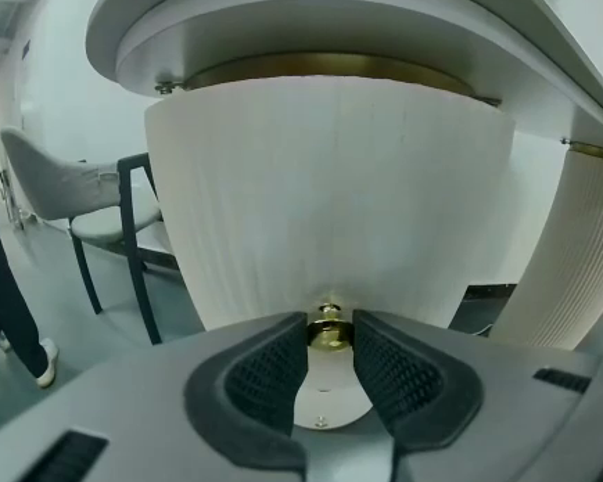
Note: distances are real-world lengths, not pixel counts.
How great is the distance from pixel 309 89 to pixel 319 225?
0.06m

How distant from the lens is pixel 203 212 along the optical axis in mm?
107

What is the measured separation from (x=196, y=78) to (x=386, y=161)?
15.7 cm

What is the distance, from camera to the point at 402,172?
8.1cm

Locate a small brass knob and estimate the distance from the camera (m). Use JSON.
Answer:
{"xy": [329, 330], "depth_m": 0.107}

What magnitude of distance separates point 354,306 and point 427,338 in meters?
0.04

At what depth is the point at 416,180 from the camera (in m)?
0.08

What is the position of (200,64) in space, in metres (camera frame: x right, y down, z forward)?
(-0.077, -0.122, 0.113)

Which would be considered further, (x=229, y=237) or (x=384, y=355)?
(x=229, y=237)

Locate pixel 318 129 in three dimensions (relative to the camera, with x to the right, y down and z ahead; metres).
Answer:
(0.006, -0.044, 0.074)

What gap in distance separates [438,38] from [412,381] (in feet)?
0.53

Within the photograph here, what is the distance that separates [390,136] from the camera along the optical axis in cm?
7.4

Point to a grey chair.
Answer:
(81, 200)

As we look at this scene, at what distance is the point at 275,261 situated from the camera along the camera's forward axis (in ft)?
0.35

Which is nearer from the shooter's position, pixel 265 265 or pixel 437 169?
pixel 437 169

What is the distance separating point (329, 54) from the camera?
102mm

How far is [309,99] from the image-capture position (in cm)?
6.8

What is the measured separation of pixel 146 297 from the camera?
2.219ft

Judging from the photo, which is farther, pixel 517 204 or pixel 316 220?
pixel 517 204
